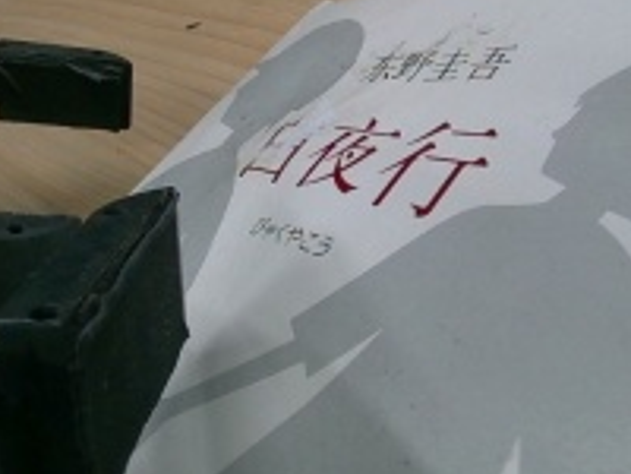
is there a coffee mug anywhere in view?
no, there's no coffee mug in view.
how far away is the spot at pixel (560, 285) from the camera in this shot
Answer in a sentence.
The spot at pixel (560, 285) has a depth from the camera of 7.4 cm.
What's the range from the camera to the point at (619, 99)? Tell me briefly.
The depth of the point at (619, 99) is 8.8 cm.
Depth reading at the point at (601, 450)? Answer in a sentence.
The point at (601, 450) lies at roughly 6.1 cm from the camera.
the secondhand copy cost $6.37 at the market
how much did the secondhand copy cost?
$6.37
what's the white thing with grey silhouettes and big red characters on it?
it looks like a book, with its front cover showing.
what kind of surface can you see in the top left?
it's a light brown wood-grain surface, like a tabletop.
